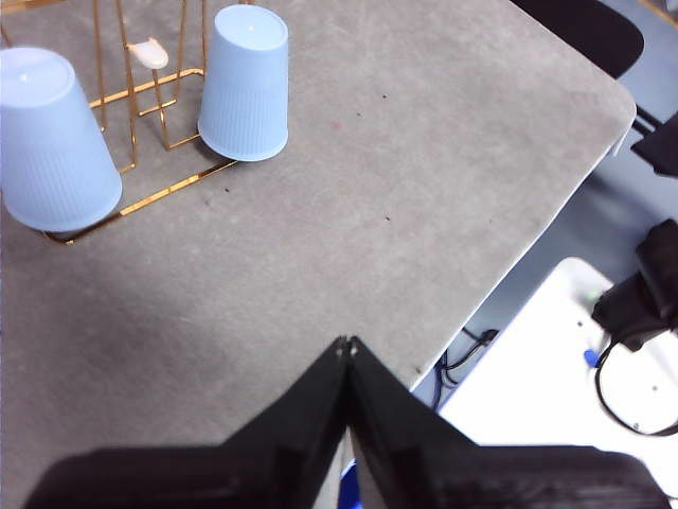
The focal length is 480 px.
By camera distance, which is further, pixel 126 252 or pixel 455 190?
pixel 455 190

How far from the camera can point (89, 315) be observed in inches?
15.11

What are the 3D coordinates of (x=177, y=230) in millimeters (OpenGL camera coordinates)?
(-155, 22, -441)

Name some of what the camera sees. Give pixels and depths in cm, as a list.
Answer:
- rack (160, 195): 45.5 cm

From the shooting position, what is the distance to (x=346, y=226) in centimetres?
49.3

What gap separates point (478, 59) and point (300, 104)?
0.304m

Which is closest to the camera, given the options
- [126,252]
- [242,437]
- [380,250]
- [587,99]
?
[242,437]

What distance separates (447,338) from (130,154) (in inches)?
13.93

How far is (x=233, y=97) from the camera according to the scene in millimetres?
407

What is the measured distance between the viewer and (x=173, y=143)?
491 mm

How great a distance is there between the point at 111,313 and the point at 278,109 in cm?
22.5

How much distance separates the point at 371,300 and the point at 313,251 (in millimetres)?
74

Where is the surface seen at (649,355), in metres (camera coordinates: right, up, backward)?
(0.310, -0.103, -0.494)

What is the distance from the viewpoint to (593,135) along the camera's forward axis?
2.241 feet

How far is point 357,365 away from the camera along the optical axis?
0.361 feet

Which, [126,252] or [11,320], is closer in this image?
[11,320]

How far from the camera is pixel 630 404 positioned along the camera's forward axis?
0.460m

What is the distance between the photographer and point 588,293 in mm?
519
